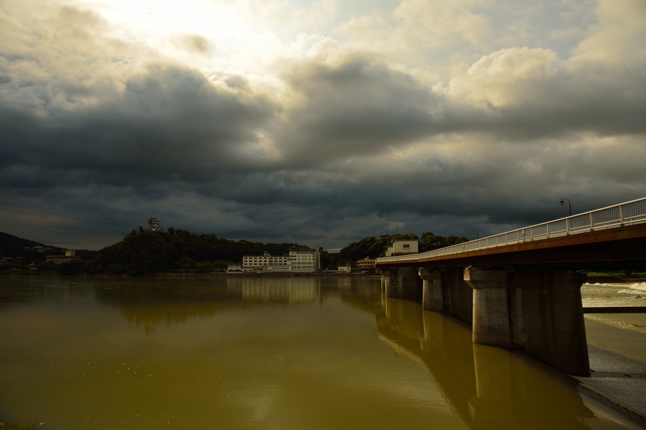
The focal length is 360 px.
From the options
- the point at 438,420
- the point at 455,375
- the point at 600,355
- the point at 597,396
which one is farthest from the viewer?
the point at 600,355

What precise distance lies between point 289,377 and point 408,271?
54228mm

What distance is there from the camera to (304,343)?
29156 millimetres

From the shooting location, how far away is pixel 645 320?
40.2m

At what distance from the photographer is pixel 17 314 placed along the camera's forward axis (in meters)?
45.0

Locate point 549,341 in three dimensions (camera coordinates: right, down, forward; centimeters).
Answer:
(1430, 802, 2291)

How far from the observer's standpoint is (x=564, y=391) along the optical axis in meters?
18.4

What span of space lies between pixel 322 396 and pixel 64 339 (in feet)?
82.4

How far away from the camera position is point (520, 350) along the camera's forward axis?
997 inches

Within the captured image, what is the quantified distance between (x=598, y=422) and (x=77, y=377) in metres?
25.3

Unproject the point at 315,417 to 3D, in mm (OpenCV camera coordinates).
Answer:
(-301, 8374, 15023)

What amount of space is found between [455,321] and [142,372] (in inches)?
1270

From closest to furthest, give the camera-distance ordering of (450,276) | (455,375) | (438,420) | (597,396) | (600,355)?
(438,420) < (597,396) < (455,375) < (600,355) < (450,276)

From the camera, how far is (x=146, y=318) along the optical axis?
41.3 meters

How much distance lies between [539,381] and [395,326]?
760 inches

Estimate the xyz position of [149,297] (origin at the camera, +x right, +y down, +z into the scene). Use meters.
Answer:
(-32.96, 15.67, 68.69)

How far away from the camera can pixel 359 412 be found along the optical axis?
15500 mm

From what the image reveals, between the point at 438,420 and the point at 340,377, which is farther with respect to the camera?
the point at 340,377

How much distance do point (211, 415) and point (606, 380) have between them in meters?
21.2

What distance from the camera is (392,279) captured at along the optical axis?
238 ft

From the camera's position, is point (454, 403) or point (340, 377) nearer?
point (454, 403)

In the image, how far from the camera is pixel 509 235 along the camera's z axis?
80.5 feet

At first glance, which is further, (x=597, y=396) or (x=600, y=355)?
(x=600, y=355)
